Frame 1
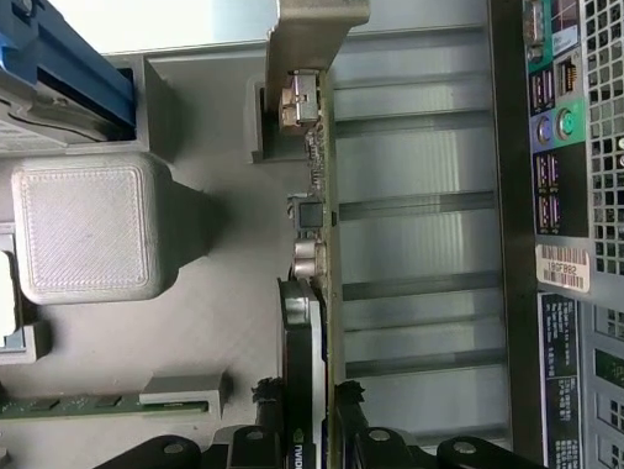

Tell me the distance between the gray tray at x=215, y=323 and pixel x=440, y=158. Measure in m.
0.137 m
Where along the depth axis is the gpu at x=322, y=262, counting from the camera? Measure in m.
0.154 m
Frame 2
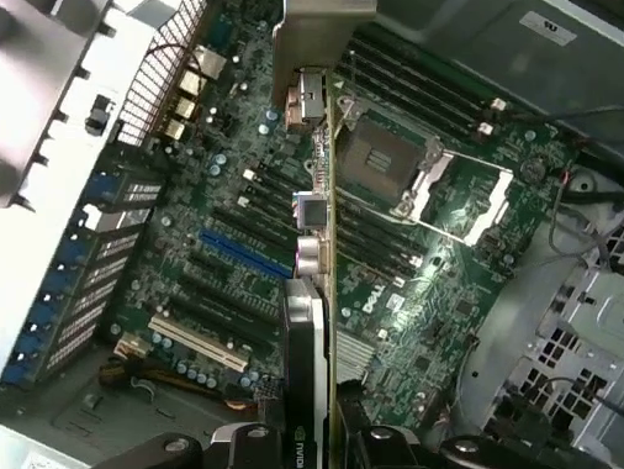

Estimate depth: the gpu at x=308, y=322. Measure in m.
0.136 m
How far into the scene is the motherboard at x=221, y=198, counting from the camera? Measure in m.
0.389 m
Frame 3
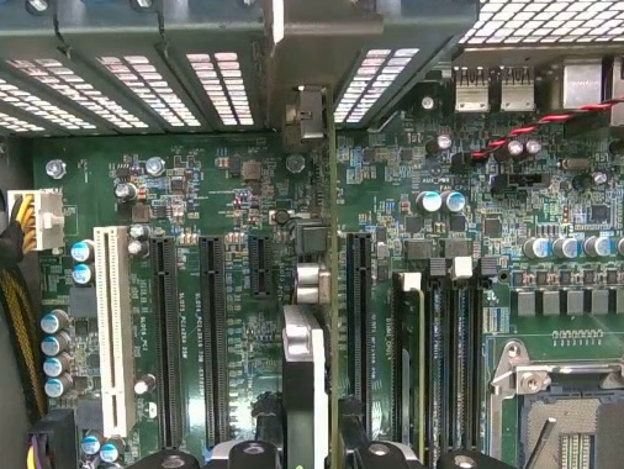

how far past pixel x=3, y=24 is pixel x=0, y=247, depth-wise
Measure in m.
0.053 m
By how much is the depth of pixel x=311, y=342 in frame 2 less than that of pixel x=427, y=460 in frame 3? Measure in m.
0.075 m
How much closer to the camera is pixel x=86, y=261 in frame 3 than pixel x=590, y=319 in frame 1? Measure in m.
0.034 m
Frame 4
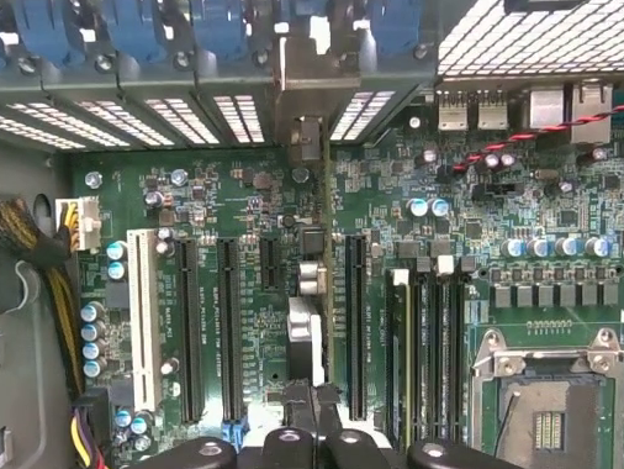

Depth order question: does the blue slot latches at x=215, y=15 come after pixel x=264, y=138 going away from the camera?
no
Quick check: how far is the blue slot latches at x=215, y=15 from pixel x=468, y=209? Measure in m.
0.167 m
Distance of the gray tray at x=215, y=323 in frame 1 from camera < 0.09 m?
no
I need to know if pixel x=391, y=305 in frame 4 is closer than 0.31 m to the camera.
yes
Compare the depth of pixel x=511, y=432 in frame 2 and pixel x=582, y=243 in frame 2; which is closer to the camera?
pixel x=511, y=432 in frame 2
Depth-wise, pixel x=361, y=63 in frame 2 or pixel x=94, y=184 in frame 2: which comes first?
pixel x=94, y=184 in frame 2
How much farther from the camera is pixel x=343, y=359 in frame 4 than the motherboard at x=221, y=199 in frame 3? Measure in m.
0.034 m
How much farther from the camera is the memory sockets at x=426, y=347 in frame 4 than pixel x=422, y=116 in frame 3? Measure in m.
0.032 m
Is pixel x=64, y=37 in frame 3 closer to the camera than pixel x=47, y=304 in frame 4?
yes
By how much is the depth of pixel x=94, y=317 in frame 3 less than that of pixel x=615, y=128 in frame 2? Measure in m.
0.159 m
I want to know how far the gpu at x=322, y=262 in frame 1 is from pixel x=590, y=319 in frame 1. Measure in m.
0.149 m
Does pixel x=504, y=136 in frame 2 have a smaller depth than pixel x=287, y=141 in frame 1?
no
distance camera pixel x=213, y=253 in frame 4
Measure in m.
0.235 m
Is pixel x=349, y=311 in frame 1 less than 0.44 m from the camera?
yes
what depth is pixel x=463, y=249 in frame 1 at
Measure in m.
0.245 m
